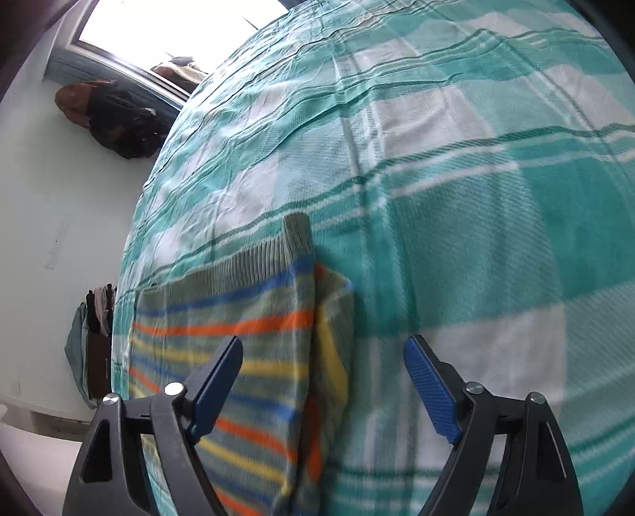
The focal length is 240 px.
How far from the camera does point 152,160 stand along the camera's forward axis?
1.83 meters

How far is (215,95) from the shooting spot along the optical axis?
48.5 centimetres

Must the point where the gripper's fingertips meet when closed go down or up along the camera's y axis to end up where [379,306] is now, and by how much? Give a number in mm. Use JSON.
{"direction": "up", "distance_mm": 21}

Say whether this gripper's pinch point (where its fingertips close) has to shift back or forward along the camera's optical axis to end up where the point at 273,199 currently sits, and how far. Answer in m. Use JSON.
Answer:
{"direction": "forward", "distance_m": 0.052}

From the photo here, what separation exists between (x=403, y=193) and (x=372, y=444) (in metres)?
0.13

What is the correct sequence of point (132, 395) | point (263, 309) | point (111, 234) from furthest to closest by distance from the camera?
1. point (111, 234)
2. point (132, 395)
3. point (263, 309)

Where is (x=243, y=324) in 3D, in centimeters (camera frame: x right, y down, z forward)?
(-5.2, 3.4, 15.6)

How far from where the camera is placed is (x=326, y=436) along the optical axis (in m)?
0.11

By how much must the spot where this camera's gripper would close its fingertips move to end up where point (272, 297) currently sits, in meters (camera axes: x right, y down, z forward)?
(-0.030, -0.022, 0.015)

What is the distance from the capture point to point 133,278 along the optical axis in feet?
1.32

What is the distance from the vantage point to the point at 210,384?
0.234 ft

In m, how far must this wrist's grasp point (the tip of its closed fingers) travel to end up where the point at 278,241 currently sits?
0.07

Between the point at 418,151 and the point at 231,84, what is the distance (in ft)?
1.84

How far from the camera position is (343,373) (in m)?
0.11

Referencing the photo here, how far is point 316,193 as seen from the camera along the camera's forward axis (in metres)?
0.16

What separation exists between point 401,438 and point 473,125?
0.567 feet

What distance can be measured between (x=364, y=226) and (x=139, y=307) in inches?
15.02

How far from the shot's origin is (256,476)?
0.12 m

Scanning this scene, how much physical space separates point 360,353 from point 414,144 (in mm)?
121

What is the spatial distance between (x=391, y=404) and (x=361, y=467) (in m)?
0.04

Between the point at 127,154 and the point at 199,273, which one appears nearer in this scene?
the point at 199,273

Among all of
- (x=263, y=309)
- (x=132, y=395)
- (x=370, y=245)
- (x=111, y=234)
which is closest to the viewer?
(x=370, y=245)

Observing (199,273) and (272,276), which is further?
(199,273)

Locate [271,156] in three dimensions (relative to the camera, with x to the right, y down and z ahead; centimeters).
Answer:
(-4.5, -10.8, 20.5)

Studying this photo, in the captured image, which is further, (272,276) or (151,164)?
(151,164)

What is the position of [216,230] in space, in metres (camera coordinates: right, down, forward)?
(-0.100, -0.042, 0.219)

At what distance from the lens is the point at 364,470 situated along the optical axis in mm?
93
